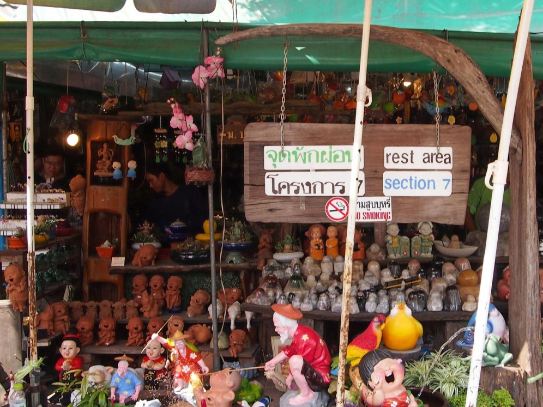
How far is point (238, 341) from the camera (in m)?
4.457
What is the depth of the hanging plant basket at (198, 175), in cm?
357.6
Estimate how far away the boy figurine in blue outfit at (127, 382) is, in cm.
380.3
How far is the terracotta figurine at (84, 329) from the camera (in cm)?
455.9
